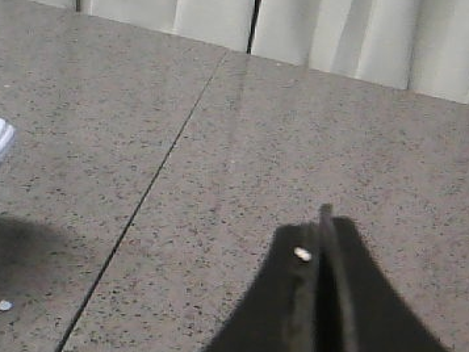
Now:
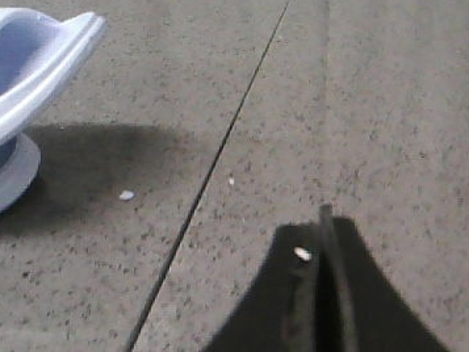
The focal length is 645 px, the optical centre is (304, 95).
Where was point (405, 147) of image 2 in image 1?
hidden
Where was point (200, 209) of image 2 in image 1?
[77, 330]
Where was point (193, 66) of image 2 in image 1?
[96, 156]
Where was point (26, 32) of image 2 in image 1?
out of view
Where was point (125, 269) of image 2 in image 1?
out of view
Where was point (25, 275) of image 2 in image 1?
out of view
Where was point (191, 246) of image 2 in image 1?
out of view
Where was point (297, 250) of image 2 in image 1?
on the gripper
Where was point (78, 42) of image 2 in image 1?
out of view
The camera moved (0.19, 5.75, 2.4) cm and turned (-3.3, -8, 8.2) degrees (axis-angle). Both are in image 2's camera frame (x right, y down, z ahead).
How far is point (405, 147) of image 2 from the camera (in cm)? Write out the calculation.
Match in image 1: hidden, so can't triangulate
Depth by eye ≈ 40.0 cm
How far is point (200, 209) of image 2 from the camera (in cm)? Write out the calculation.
Match in image 1: (77, 330)
Lens distortion: small
With the camera's turn undone = (77, 330) rotated by (3.3, 8, -8.2) degrees = (208, 304)
Shift in y = 304 - 209 = 95 px
Pixels from centre = 304 - 95 = 209 px
Depth = (focal length * move down - pixels from centre * move ahead) / shift = (645 * 5.75 - 209 * 2.4) / 95 = (3708.75 - 501.6) / 95 = 3207.15 / 95 = 33.8 cm
